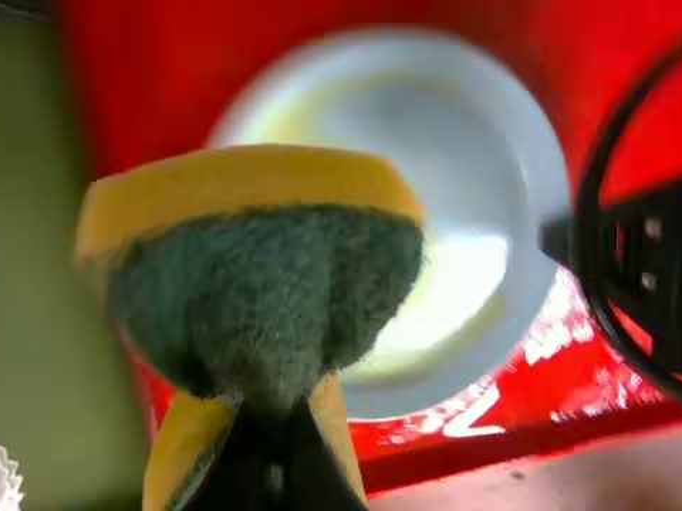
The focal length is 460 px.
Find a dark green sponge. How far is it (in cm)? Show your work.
Location: (257, 293)
Edge pixels: (266, 210), (266, 410)
Apparent size = 410 − 210 = 200 px
Actual size ≈ 3.4 cm
Depth = focal length × actual size ÷ apparent size = 460 × 3.4 ÷ 200 = 7.8 cm
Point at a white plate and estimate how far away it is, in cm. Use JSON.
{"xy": [397, 92], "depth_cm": 22.2}
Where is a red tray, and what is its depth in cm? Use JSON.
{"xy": [169, 56], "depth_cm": 20.4}
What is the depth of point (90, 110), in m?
0.203
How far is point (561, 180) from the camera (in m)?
0.236
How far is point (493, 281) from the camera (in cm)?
25.0
